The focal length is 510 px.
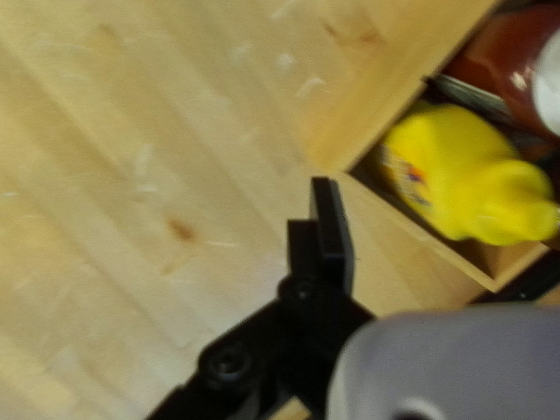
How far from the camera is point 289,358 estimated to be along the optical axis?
4.41 inches

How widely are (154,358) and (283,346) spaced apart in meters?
0.307

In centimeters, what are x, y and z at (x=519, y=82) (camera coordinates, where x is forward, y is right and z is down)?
(23.1, 11.0, -5.9)

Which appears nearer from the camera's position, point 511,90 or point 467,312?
point 467,312

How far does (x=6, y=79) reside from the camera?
306 millimetres

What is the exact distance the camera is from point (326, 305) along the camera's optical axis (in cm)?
11.0

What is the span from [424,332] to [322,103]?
27.2 centimetres

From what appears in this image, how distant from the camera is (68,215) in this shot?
1.118ft

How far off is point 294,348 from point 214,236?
0.257 metres

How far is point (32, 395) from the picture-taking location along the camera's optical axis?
1.255ft

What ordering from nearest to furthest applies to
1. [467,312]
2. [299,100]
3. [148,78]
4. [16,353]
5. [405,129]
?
1. [467,312]
2. [405,129]
3. [148,78]
4. [299,100]
5. [16,353]

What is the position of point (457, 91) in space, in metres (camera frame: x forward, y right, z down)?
(0.271, 0.096, -0.064)

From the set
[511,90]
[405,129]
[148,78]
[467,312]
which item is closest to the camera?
[467,312]

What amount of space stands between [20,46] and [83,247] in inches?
5.34

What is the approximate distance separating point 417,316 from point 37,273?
12.68 inches

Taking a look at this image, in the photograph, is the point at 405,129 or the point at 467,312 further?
the point at 405,129

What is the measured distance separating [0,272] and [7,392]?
9.9 cm

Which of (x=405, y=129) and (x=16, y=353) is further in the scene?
(x=16, y=353)

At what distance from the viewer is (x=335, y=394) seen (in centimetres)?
8.5

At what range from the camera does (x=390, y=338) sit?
0.089 meters

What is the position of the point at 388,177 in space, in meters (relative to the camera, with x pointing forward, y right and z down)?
(0.311, 0.067, -0.020)

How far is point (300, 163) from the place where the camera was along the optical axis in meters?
0.357

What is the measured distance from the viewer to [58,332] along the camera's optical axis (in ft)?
1.209
